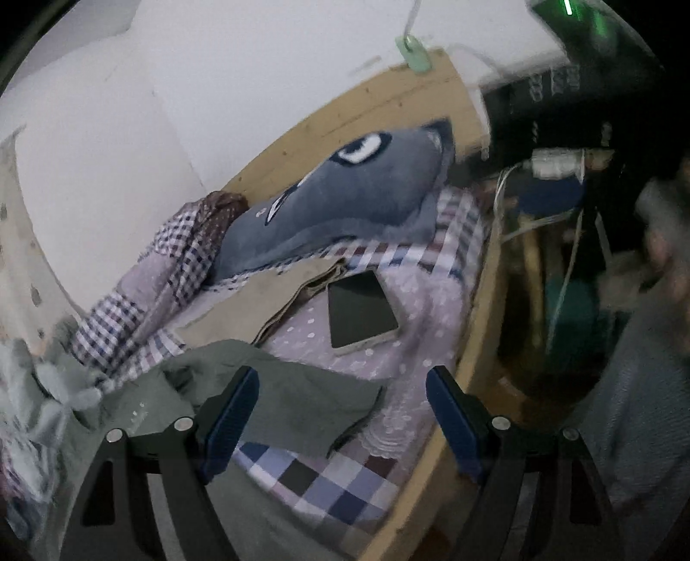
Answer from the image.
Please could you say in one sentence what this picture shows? It shows a gripper's view of a wooden-framed bed with patterned bedding, some cloths, a phone and a blue-grey pillow on it.
please estimate depth for the spot at (x=302, y=401)
(Unit: inches) Number only. 9.5
Give me the depth of the bed at (x=431, y=440). (Unit: inches) Number only. 8.6
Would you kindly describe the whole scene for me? A wooden-framed bed stands against a pale wall, covered with checked and dotted bedding. Folded or loose grey-green and tan cloths, a dark-screened phone and a blue-grey pillow with an eye design lie on it. Dark gripper fingers with blue pads are in the foreground, and the right side is dim and blurry.
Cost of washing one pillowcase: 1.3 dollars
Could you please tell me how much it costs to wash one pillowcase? 1.3 dollars
Where along the depth axis is the surface at (x=220, y=180), counting from the camera (inches)? Number only. 50.1
Say the depth of the surface at (x=313, y=253). (Unit: inches) Number only. 23.8
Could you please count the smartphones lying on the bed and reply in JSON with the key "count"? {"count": 1}
